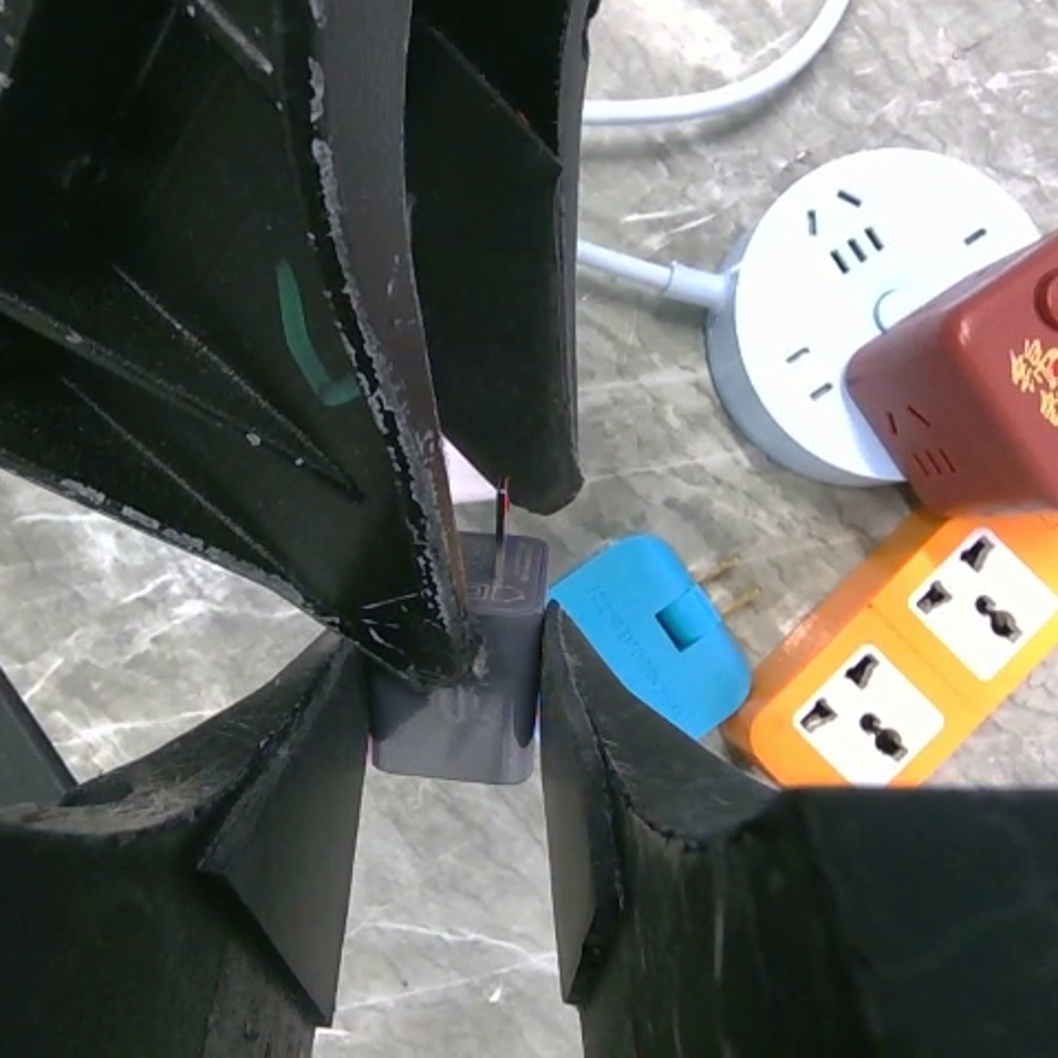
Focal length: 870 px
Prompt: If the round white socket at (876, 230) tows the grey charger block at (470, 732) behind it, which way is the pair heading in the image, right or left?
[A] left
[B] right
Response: B

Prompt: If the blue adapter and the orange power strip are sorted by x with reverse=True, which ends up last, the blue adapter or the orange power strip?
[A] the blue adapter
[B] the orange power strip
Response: A

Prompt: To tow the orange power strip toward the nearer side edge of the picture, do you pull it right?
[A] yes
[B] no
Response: A

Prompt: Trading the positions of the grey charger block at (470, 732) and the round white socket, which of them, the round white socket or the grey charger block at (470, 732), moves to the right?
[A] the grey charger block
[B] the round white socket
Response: A

